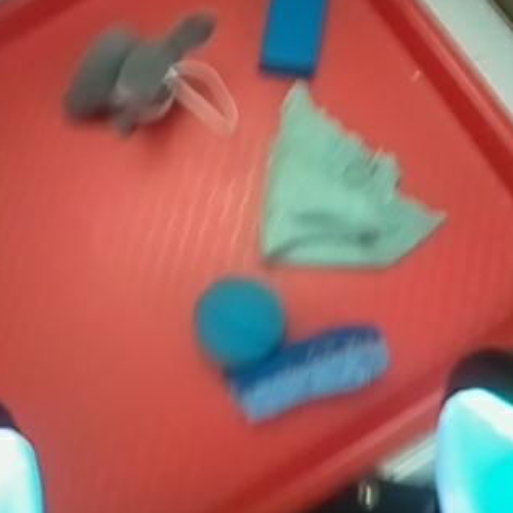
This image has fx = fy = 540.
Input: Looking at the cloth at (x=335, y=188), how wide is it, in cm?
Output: 8.2 cm
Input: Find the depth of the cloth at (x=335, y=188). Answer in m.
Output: 0.260 m
